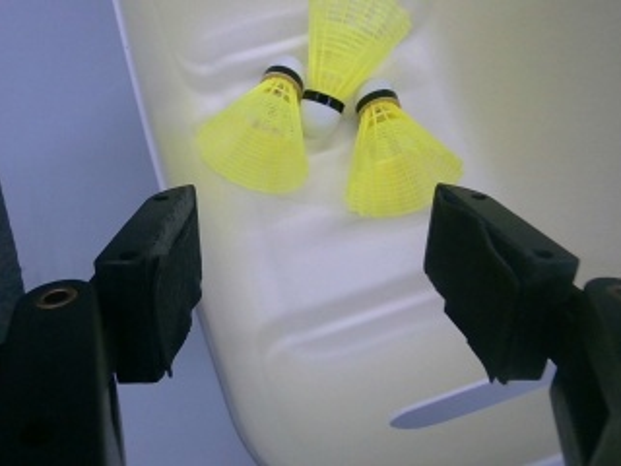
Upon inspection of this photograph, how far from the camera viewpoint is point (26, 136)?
26.0cm

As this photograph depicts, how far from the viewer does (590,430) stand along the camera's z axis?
6.6 centimetres

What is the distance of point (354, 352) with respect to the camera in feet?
0.834

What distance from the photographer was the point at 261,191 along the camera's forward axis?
0.265 meters

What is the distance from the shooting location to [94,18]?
0.278 meters

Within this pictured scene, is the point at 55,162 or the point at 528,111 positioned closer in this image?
the point at 55,162

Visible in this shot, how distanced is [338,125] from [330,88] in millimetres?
28

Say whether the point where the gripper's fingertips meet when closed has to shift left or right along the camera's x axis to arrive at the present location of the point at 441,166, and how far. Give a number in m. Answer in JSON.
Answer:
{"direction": "right", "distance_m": 0.071}

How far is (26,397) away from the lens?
52 mm

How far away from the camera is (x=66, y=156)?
260mm

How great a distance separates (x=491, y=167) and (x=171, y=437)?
0.260 metres

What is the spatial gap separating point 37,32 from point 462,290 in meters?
0.318

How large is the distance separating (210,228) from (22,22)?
194mm

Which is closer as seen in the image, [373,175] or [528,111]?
[373,175]

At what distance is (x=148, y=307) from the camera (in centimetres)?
7.5

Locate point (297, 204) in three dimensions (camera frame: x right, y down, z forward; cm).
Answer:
(-0.8, -1.8, 26.7)

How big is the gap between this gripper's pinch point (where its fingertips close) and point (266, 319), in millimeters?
152

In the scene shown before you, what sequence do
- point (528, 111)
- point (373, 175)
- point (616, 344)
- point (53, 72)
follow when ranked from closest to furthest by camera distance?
point (616, 344)
point (373, 175)
point (53, 72)
point (528, 111)

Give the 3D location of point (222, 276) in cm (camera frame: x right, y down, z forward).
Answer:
(-5.4, 2.7, 25.6)

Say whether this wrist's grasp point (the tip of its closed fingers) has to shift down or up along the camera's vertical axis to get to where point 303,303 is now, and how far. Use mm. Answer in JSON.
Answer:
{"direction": "down", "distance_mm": 41}

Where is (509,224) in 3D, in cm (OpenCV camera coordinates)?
(4.1, -0.2, 9.0)

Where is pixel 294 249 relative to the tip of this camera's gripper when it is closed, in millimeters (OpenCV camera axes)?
(-14, 8, 149)

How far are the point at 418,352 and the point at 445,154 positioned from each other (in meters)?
0.118

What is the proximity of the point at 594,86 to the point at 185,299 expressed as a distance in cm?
32.8

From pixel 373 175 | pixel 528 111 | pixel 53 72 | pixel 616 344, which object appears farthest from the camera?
pixel 528 111

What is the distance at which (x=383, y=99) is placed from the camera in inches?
9.95

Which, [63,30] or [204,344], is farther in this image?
[63,30]
